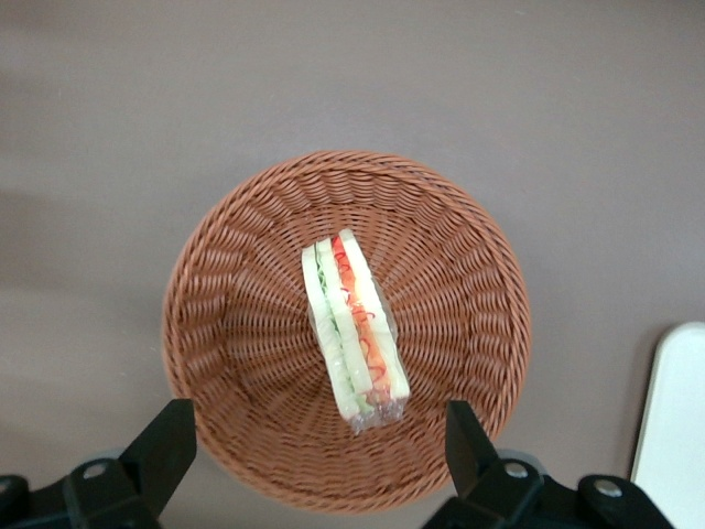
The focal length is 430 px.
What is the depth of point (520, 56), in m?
0.385
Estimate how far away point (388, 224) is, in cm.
37.4
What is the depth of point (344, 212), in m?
0.374
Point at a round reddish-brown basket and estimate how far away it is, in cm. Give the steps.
Pixel: (243, 357)
Endpoints: (213, 456), (477, 204)
Apparent size = √((477 - 213)² + (456 - 204)²) = 365 px
True size ≈ 29.1 cm
Depth = focal length × true size / apparent size = 430 × 29.1 / 365 = 34.3 cm
